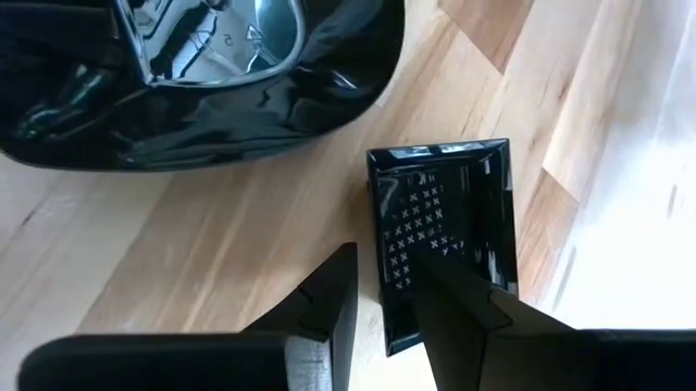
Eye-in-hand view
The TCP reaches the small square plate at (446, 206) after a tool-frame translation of 22 millimeters right, 8 millimeters up and 20 millimeters forward.
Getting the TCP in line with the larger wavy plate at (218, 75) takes 46 millimeters left and 53 millimeters up.
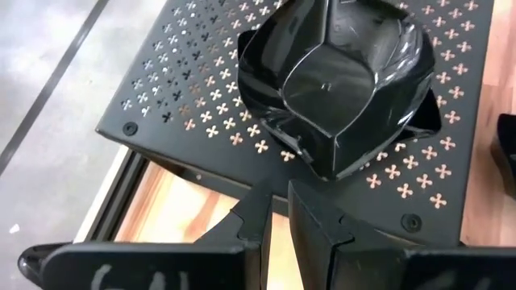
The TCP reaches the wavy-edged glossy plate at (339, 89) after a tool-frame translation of 30 millimeters right, 38 millimeters up and 38 millimeters forward.
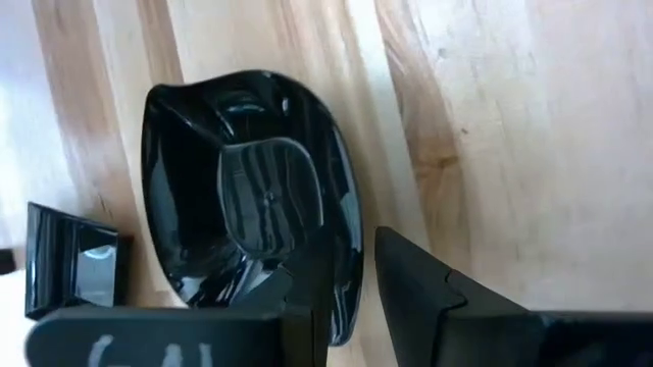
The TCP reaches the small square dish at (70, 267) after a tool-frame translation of 138 millimeters left, 38 millimeters down and 42 millimeters forward.
